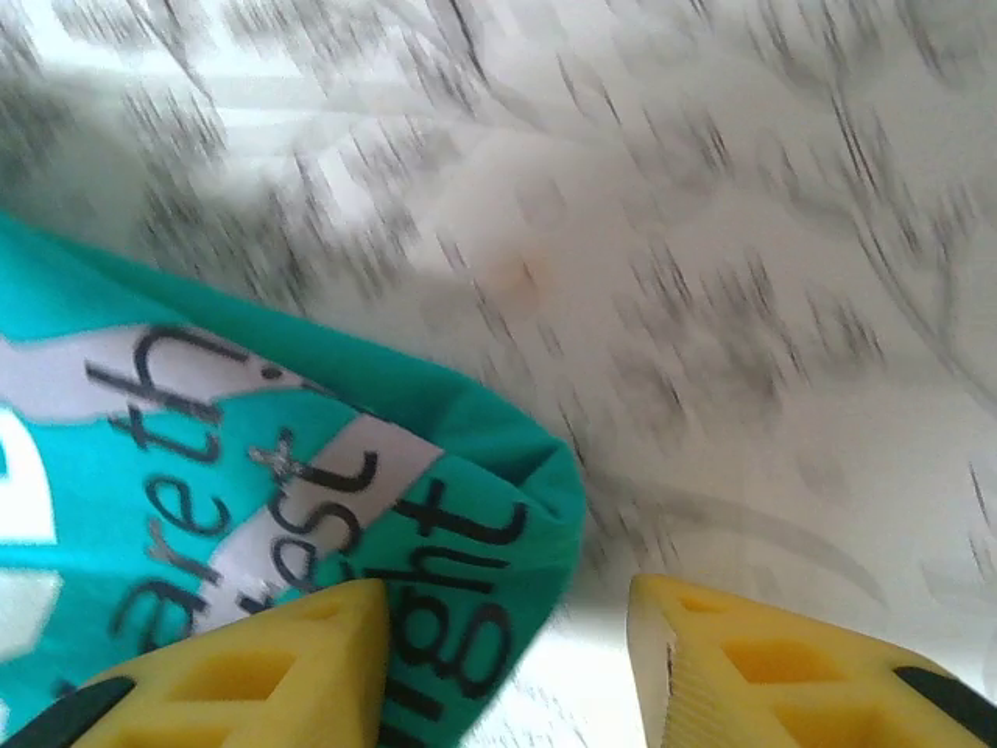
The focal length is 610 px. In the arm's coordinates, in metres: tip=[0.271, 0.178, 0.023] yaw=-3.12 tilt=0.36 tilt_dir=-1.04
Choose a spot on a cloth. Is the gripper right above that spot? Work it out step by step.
Cloth: pixel (198, 482)
Going straight down, the gripper lands at: (510, 605)
Offset right in the picture: about -0.048 m
Offset up in the picture: about 0.020 m
Picture right, in the arm's axes = (cos(yaw), sin(yaw)) = (cos(-3.12), sin(-3.12)) = (-1.000, -0.022)
Picture up, in the arm's axes = (-sin(yaw), cos(yaw)) = (0.022, -1.000)
Move = offset right * picture right + offset up * picture up = -0.048 * (-1.000, -0.022) + 0.020 * (0.022, -1.000) = (0.048, -0.019) m
Target = tip + move = (0.271, 0.178) + (0.048, -0.019) = (0.319, 0.159) m
Length of the move = sqrt(0.048^2 + (-0.019)^2) = 0.052 m
Lined up (within 0.02 m)? 0.052 >= 0.02, so no
